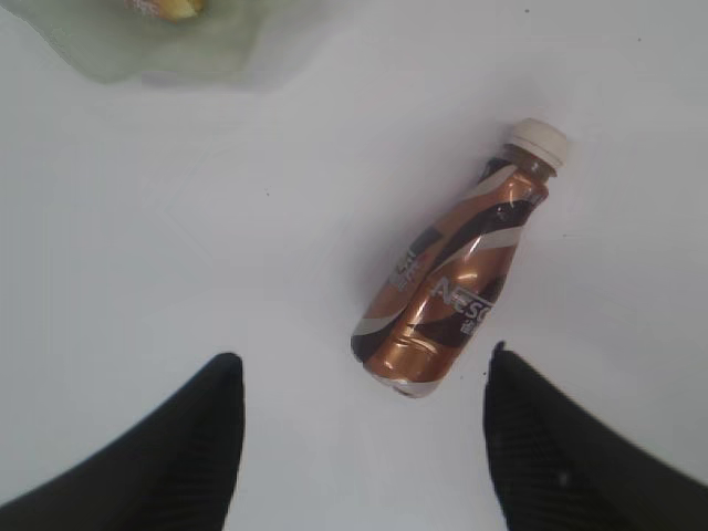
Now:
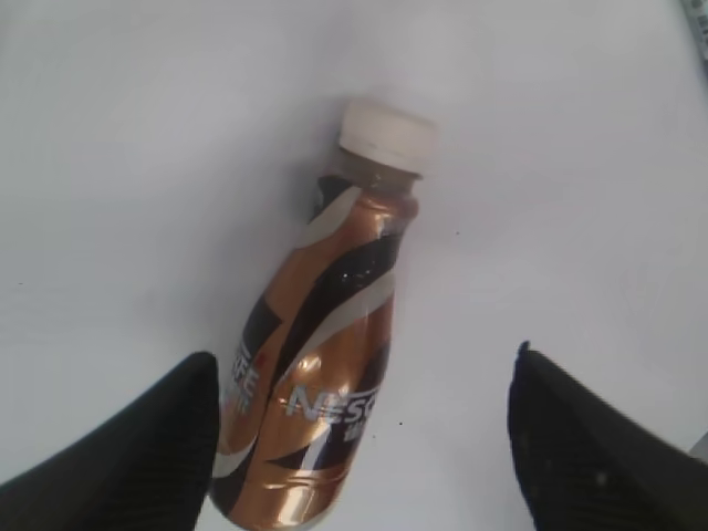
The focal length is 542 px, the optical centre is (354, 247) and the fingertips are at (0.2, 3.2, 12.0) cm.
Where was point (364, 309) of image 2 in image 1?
[498, 243]
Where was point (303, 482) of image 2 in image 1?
[427, 348]
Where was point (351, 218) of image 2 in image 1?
[505, 184]
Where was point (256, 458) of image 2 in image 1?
[401, 322]
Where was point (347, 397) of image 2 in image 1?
[472, 297]
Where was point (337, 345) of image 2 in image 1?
[476, 260]
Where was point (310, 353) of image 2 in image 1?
[457, 259]
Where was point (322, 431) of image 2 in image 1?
[449, 315]
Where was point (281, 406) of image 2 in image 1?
[429, 289]
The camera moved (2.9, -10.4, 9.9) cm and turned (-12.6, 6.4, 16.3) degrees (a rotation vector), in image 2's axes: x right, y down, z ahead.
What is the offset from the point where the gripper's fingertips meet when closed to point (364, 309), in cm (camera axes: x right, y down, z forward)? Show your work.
In image 1: (498, 243)
Lens distortion: small
Without the rotation = (498, 243) rotated by (12.6, -6.4, -16.3) degrees = (415, 92)
Shift in y = 92 - 309 = -217 px
Pixels from centre = 92 - 247 = -155 px
Depth = (focal length × move down - pixels from centre × move ahead) / shift = (542 × (-10.4) - (-155) × 9.9) / (-217) = (-5636.8 - (-1534.5)) / (-217) = -4102.3 / (-217) = 18.9 cm
Right of the camera = (x - centre x) × depth / focal length = (364 - 354) × 18.9 / 542 = 0.3 cm
Down from the camera = (y - centre y) × depth / focal length = (309 - 247) × 18.9 / 542 = 2.2 cm
Offset = (right, down, depth) - fingertips = (0.3, 2.2, 18.9) - (0.2, 3.2, 12.0) = (0.1, -1.0, 6.9) cm
Would the fingertips close on that exact spot? no
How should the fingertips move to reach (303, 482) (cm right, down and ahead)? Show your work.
In image 1: (427, 348)
Lens distortion: small
Without the rotation = (427, 348) rotated by (12.6, -6.4, -16.3) degrees = (374, 213)
Shift in y = 213 - 482 = -269 px
Pixels from centre = 213 - 247 = -34 px
Depth = (focal length × move down - pixels from centre × move ahead) / shift = (542 × (-10.4) - (-34) × 9.9) / (-269) = (-5636.8 - (-336.6)) / (-269) = -5300.2 / (-269) = 19.7 cm
Right of the camera = (x - centre x) × depth / focal length = (303 - 354) × 19.7 / 542 = -1.9 cm
Down from the camera = (y - centre y) × depth / focal length = (482 - 247) × 19.7 / 542 = 8.5 cm
Offset = (right, down, depth) - fingertips = (-1.9, 8.5, 19.7) - (0.2, 3.2, 12.0) = (-2.1, 5.3, 7.7) cm
Would the fingertips close on that exact spot? no
